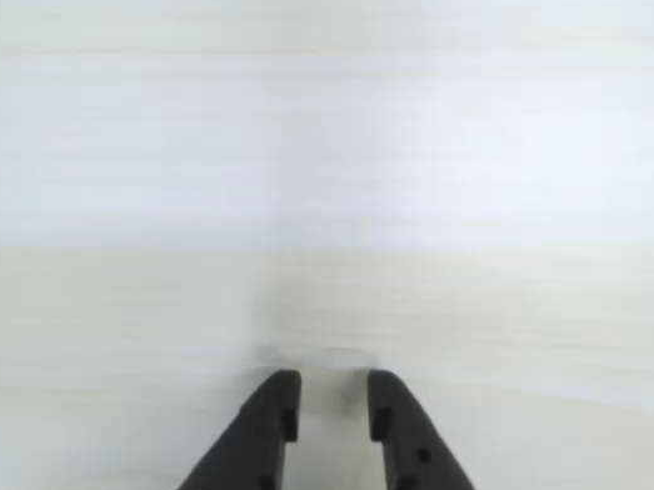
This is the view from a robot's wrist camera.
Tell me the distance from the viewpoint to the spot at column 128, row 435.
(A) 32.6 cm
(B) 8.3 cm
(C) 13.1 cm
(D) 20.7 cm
C
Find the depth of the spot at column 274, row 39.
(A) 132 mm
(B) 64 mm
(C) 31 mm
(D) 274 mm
A
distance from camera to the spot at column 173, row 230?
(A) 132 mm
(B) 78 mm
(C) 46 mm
A
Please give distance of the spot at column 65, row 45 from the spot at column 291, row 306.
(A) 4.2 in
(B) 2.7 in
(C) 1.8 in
A
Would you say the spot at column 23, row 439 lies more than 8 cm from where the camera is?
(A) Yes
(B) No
A
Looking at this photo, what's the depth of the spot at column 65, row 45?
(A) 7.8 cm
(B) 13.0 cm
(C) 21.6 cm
B
